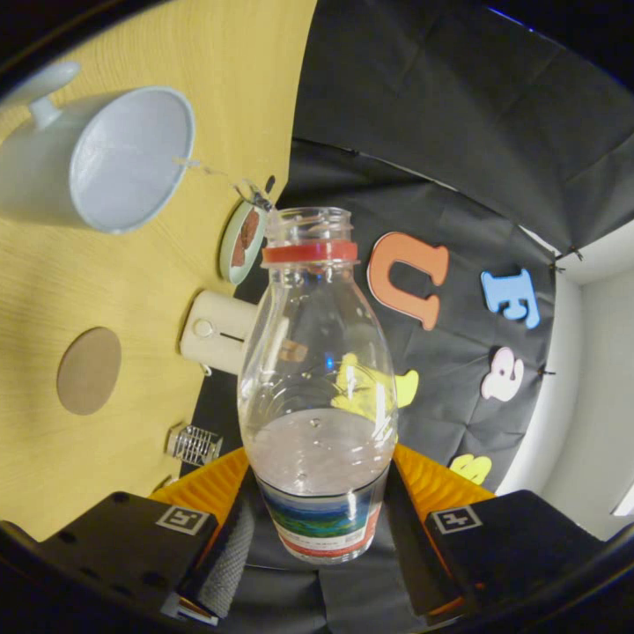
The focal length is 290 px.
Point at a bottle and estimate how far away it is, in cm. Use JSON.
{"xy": [318, 412], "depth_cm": 8.7}
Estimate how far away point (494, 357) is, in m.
1.042
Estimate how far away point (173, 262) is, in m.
0.364
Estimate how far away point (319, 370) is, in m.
0.088
